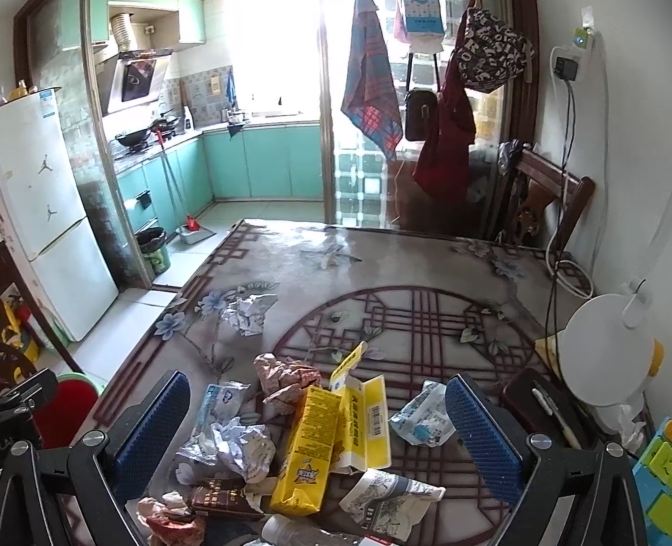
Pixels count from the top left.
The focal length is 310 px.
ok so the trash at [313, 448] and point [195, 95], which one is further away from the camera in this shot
point [195, 95]
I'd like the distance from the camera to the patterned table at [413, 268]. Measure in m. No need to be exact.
approx. 0.60 m
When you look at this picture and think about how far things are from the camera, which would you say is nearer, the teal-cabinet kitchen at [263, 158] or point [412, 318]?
point [412, 318]
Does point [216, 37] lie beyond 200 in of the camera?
no
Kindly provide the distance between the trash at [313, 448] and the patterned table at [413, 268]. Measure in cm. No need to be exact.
approx. 42 cm
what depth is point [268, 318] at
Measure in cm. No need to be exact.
approx. 49 cm
